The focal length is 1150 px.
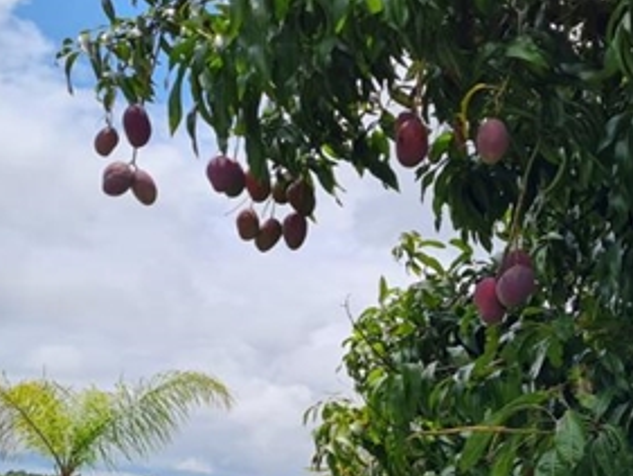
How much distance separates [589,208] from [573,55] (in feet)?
1.26

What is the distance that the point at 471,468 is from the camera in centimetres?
235

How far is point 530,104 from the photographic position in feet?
8.21

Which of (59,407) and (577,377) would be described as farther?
(59,407)

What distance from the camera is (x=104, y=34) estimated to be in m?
3.41

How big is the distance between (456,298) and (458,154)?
110cm

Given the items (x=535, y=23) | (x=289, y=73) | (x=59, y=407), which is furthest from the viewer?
(x=59, y=407)

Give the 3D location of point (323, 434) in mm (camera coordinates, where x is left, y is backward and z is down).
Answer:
(-32, -5317, 913)

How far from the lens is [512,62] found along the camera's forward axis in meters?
2.48

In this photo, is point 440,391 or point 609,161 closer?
point 609,161

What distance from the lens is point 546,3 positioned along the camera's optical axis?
282 centimetres

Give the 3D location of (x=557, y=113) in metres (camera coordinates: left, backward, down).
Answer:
(-0.52, -2.50, -0.27)

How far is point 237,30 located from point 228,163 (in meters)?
0.62

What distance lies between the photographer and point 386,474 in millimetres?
4209

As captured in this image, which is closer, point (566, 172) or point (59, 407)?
point (566, 172)

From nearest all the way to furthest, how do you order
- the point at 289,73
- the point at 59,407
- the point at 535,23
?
1. the point at 289,73
2. the point at 535,23
3. the point at 59,407

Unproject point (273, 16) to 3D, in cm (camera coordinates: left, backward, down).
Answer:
(8, -235, -43)

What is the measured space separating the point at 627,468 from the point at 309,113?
1069 mm

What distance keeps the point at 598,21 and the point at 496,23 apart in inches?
12.6

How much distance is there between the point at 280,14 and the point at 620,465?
3.56 ft

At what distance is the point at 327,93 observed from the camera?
8.32 ft

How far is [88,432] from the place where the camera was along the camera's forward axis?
344 inches

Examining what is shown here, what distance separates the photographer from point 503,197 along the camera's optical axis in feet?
10.2
